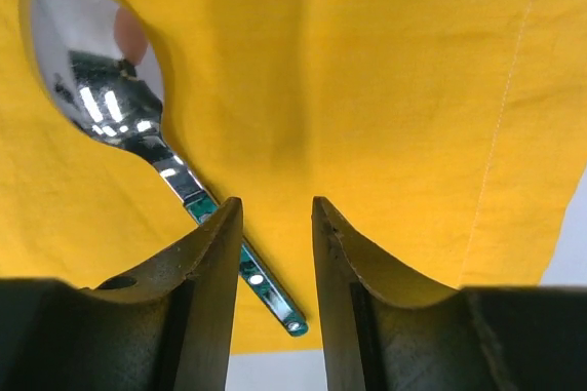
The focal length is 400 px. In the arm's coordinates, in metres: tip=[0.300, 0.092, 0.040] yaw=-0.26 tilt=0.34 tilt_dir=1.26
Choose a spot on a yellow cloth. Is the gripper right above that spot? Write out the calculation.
Yellow cloth: pixel (399, 57)
Spot straight below the gripper: (275, 167)
Error right in the picture ~ 0.045 m
Error up in the picture ~ 0.048 m
Picture right, in the arm's axes = (cos(yaw), sin(yaw)) = (cos(-0.26), sin(-0.26)) = (0.966, -0.257)
Picture up, in the arm's axes = (-sin(yaw), cos(yaw)) = (0.257, 0.966)
Move = error right * picture right + error up * picture up = 0.045 * (0.966, -0.257) + 0.048 * (0.257, 0.966) = (0.056, 0.035) m
Target = tip + move = (0.300, 0.092) + (0.056, 0.035) = (0.356, 0.127) m
Distance to move = sqrt(0.056**2 + 0.035**2) = 0.066 m
Lined up (within 0.02 m)? 0.066 >= 0.02, so no
